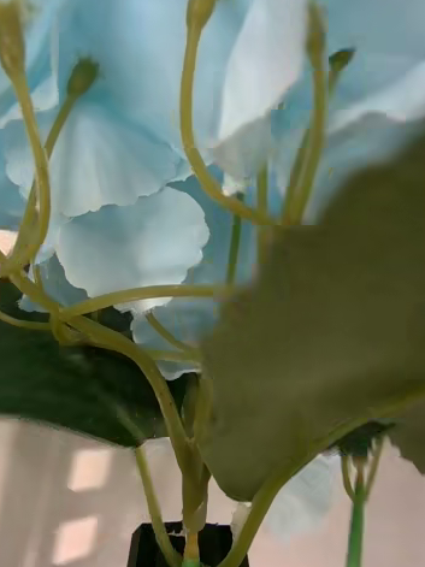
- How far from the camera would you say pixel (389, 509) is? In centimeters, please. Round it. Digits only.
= 20
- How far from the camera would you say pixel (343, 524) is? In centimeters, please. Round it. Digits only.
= 20
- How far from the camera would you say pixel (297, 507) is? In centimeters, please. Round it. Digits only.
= 21
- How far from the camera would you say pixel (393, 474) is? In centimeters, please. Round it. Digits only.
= 20
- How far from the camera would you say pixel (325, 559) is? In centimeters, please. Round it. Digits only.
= 20
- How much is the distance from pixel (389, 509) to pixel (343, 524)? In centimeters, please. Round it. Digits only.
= 2
